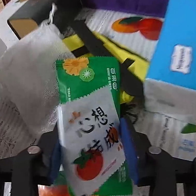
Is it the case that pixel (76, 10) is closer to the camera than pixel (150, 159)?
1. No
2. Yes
1. No
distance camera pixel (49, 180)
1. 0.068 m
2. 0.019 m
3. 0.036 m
1. 0.068 m
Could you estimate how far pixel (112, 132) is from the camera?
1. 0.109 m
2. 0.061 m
1. 0.109 m
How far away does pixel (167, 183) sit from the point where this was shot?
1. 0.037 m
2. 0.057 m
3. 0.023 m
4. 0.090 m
2. 0.057 m
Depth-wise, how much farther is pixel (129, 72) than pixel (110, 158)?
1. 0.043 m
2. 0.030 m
1. 0.043 m
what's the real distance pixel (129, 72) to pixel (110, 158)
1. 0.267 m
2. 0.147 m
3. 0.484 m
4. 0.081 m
4. 0.081 m
